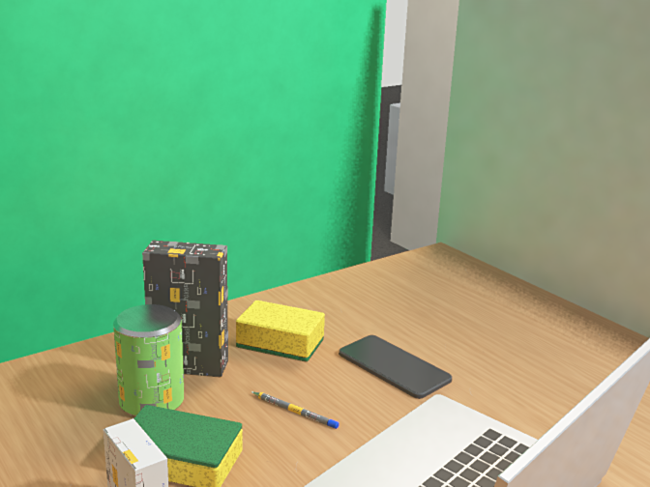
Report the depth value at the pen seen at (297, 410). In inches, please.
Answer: 36.3 in
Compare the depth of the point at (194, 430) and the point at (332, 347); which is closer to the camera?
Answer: the point at (194, 430)
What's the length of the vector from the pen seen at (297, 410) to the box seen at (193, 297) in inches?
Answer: 7.1 in
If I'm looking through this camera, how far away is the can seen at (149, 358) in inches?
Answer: 34.4 in
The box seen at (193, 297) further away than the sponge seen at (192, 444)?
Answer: yes
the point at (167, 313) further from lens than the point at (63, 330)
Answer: no
